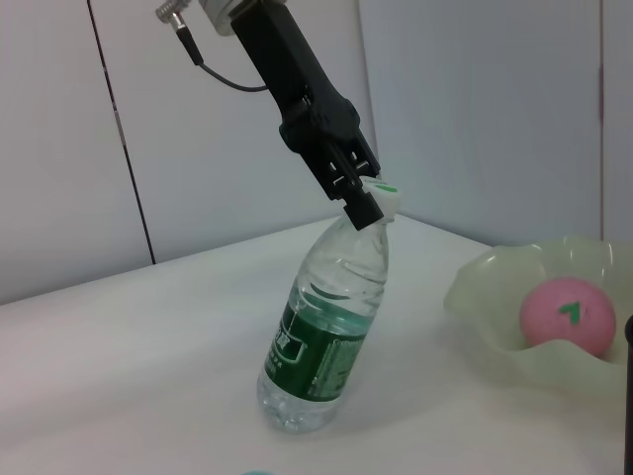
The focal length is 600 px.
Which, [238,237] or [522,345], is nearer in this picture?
[522,345]

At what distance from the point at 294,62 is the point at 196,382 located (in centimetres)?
28.9

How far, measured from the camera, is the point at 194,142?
0.83m

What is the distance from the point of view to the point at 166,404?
0.49 meters

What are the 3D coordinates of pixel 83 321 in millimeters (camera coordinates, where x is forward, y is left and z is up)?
(680, 270, -93)

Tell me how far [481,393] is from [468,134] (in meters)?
0.37

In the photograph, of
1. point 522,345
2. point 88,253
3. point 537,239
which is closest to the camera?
point 522,345

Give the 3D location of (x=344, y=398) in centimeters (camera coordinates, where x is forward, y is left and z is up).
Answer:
(46.0, -1.7, -12.2)

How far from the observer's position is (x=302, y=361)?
40.2 cm

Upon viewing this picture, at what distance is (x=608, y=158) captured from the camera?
555 mm

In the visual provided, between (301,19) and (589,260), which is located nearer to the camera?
(589,260)

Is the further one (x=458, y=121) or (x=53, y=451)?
(x=458, y=121)

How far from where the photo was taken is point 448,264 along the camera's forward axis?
0.69 m

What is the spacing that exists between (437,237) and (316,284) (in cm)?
41.6

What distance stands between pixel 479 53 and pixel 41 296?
24.17 inches

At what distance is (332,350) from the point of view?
1.309 feet

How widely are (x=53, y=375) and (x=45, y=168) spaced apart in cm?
31.2

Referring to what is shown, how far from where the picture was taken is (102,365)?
1.866 feet

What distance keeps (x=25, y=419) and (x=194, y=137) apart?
1.458 ft

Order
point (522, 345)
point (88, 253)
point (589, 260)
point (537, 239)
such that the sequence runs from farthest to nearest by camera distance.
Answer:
point (88, 253) → point (537, 239) → point (589, 260) → point (522, 345)

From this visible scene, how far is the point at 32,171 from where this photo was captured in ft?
2.49

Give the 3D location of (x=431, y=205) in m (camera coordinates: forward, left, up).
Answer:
(0.830, -0.151, 0.047)

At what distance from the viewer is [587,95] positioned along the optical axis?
55.6cm
